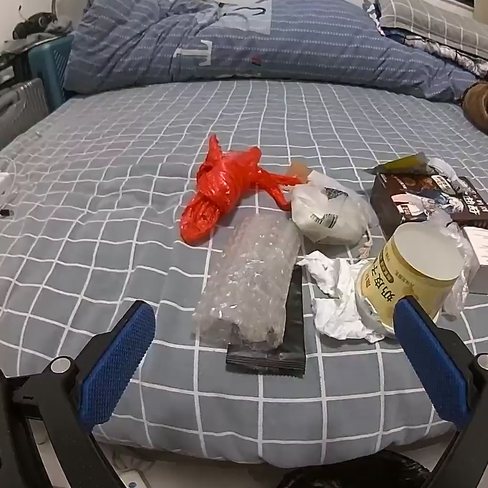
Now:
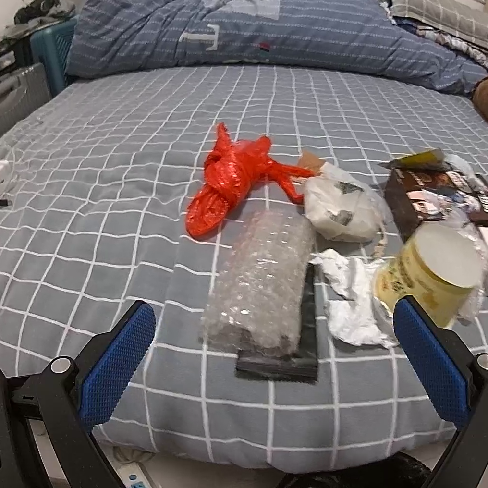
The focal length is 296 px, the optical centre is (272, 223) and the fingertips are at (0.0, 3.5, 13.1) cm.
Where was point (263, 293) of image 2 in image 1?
[251, 290]
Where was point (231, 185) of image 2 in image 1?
[222, 193]
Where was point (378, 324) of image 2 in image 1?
[362, 320]
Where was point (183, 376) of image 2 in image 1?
[177, 371]
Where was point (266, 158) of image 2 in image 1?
[256, 167]
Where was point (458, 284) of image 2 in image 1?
[438, 277]
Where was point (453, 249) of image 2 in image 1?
[433, 245]
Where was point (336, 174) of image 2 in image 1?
[323, 180]
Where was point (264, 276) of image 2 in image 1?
[252, 275]
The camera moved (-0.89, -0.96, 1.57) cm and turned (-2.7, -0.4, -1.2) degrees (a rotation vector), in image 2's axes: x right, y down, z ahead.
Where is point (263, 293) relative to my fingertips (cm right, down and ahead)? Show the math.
Match in image 1: (251, 290)
Lens distortion: small
Corrected for the turn = (251, 290) rotated by (2.7, 0.4, 1.2) degrees = (252, 275)
Parallax in y = 275 - 293 = -18 px
Pixels from centre = 275 - 223 = 52 px
Depth = (focal length * move down - pixels from centre * move ahead) / parallax = (296 * (-0.96) - 52 * 1.57) / (-18) = (-284.16 - 81.64) / (-18) = -365.8 / (-18) = 20.3 cm
Right of the camera = (x - centre x) * depth / focal length = (263 - 272) * 20.3 / 296 = -0.6 cm
Down from the camera = (y - centre y) * depth / focal length = (293 - 223) * 20.3 / 296 = 4.8 cm
From the fingertips = (right, down, depth) - fingertips = (-0.6, 4.8, 20.3) - (0.0, 3.5, 13.1) = (-0.6, 1.3, 7.2) cm
Would closing now pinch that exact spot? no
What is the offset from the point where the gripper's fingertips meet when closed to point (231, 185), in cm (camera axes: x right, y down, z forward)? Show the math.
Match in image 1: (222, 193)
Lens distortion: small
Corrected for the turn = (222, 193) rotated by (2.7, 0.4, 1.2) degrees = (225, 178)
Parallax in y = 178 - 185 = -7 px, too small to triangulate
Estimated depth ≈ 28.7 cm
Right of the camera = (x - centre x) * depth / focal length = (231 - 272) * 28.7 / 296 = -4.0 cm
Down from the camera = (y - centre y) * depth / focal length = (185 - 223) * 28.7 / 296 = -3.7 cm
From the fingertips = (right, down, depth) - fingertips = (-4.0, -3.7, 28.7) - (0.0, 3.5, 13.1) = (-4.0, -7.2, 15.6) cm
Would closing now pinch that exact spot? no
